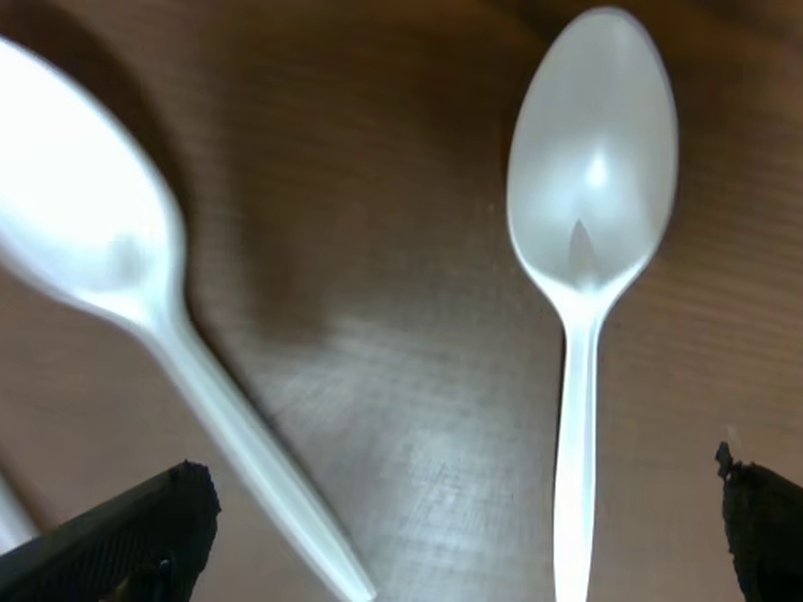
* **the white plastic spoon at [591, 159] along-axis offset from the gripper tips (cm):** 5.0
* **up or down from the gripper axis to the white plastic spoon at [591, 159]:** up
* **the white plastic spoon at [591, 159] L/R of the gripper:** right
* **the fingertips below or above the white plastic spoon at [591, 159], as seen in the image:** below
